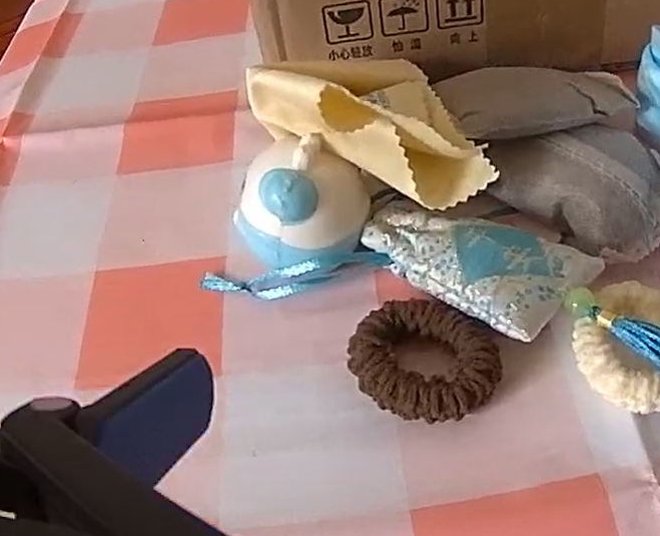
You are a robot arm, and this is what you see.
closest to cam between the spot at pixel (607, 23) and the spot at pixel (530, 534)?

the spot at pixel (530, 534)

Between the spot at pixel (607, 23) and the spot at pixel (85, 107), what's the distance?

26.4 centimetres

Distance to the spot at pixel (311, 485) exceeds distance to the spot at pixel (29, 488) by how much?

12.9 centimetres

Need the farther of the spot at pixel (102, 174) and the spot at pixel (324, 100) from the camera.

the spot at pixel (102, 174)

